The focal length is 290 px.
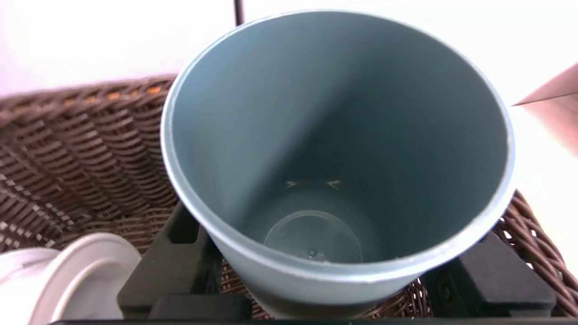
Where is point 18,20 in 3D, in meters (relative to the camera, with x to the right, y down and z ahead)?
(-0.114, -0.061, 0.122)

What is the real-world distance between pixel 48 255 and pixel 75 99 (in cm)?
7.6

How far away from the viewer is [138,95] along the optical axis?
0.15 m

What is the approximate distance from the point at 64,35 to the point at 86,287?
11.2 cm

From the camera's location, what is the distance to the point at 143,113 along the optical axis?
157 mm

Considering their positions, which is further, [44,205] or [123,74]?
[44,205]

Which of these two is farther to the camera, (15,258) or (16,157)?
(16,157)

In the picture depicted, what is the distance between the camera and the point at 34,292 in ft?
0.33

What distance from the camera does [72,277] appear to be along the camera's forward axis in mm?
111

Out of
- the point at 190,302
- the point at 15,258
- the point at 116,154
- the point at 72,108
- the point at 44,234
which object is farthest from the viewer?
the point at 44,234

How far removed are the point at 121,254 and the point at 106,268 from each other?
0.01m

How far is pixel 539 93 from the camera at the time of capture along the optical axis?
310 millimetres

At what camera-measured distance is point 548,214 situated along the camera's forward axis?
0.26 meters

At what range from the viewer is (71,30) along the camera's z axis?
130 mm

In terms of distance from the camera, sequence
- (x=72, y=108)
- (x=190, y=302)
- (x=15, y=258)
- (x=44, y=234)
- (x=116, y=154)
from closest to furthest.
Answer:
1. (x=190, y=302)
2. (x=15, y=258)
3. (x=72, y=108)
4. (x=116, y=154)
5. (x=44, y=234)

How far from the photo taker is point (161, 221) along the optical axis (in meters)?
0.22

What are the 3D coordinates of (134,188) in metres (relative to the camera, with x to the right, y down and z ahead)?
(-0.105, 0.016, 0.198)

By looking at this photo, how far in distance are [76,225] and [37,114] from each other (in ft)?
0.33

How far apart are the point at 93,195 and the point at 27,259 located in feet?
0.23

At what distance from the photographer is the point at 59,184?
0.18 meters

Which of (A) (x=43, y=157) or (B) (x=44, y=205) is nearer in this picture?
(A) (x=43, y=157)

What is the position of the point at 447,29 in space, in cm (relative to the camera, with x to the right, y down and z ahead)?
(10.9, -9.2, 19.7)
